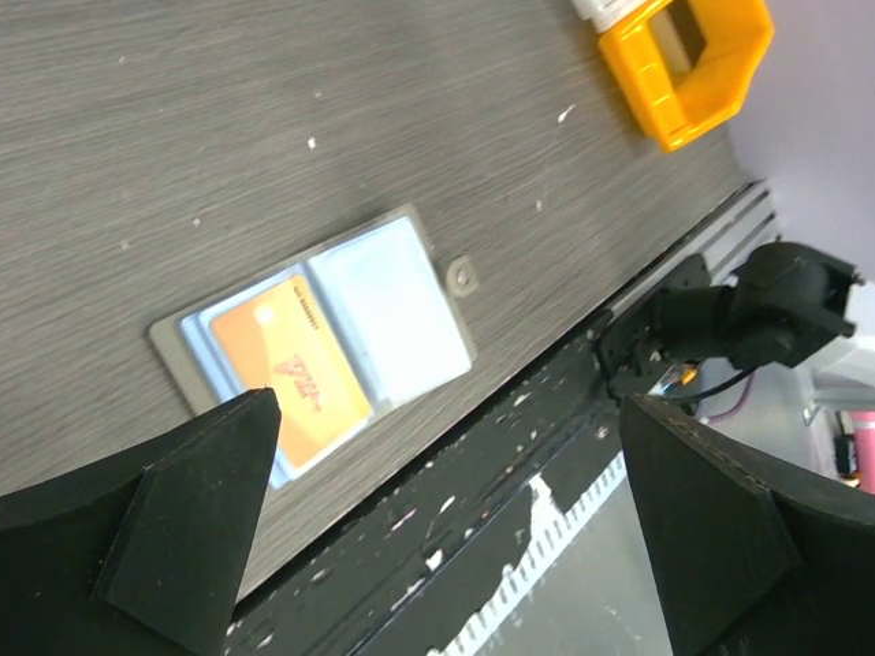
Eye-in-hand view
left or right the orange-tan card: left
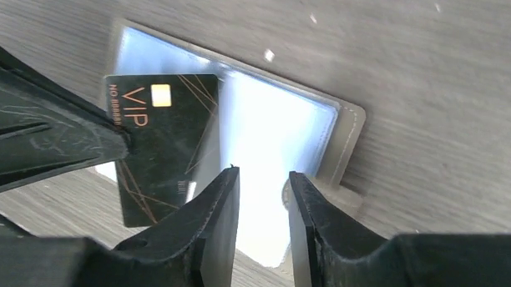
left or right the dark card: left
